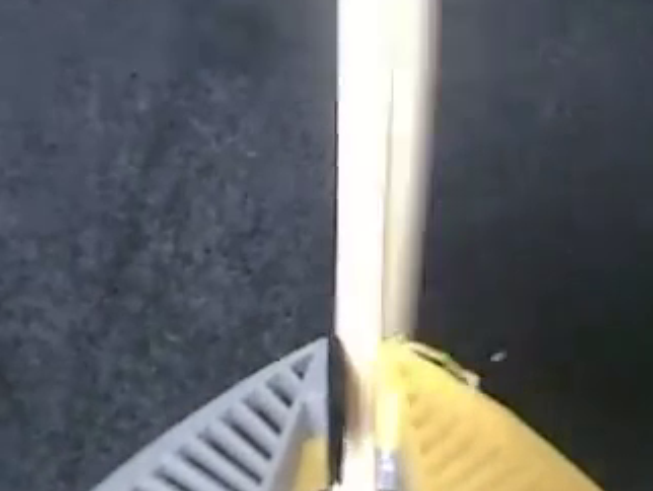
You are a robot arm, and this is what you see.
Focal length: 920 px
What's the depth of the point at <134, 447> in this frame? -> 13.0 centimetres
Where along the depth axis is the point at <286, 380>, counting from the camera? -> 11.7 centimetres
Would the point at <41, 349> be more than 20 centimetres from the camera in this shot? -> No
How far into the scene is the point at <331, 274>, counting from the camera? -> 11.9 centimetres
The point at <485, 416>: more than 20 centimetres from the lens or not? -> No
Report the depth value at the point at <463, 19>. -> 10.8 centimetres
Camera distance of the point at <319, 118>? -> 11.3 centimetres
